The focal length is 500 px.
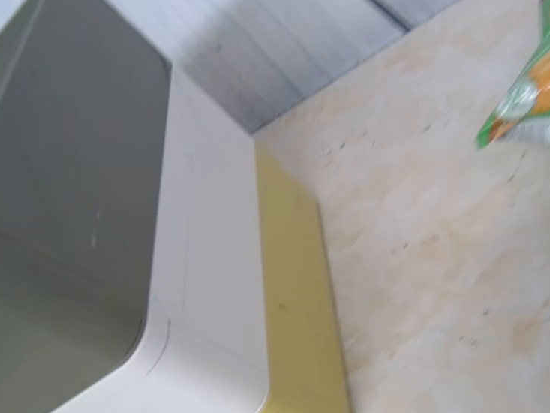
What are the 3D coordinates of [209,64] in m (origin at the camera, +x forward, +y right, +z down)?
(0.509, -0.059, -0.123)

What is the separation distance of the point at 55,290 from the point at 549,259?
0.225 m

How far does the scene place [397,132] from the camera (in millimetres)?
372

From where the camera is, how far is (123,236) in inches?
8.51

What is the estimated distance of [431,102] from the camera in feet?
1.185

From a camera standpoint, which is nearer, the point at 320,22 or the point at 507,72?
the point at 507,72

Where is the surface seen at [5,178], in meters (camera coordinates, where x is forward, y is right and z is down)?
(0.192, -0.094, -0.008)

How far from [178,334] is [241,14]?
327 millimetres

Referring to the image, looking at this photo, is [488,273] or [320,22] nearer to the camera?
[488,273]

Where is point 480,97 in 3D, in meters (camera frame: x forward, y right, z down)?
(0.333, 0.139, -0.067)

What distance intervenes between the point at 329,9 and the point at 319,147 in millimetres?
112

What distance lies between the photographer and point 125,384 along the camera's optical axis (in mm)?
203

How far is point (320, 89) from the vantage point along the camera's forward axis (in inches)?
19.83

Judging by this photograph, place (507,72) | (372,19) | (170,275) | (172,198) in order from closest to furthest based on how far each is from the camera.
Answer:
(170,275) → (172,198) → (507,72) → (372,19)

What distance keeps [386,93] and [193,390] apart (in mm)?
274

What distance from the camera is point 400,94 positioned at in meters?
0.390

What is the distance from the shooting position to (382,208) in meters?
0.344

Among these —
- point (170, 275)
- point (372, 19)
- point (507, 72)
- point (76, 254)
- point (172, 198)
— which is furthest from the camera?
point (372, 19)

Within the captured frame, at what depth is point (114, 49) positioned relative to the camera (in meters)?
0.282

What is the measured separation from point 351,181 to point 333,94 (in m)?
0.103

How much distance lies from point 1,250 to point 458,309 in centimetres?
21.4

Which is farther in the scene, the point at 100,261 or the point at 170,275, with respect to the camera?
the point at 170,275

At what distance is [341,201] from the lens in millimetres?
375
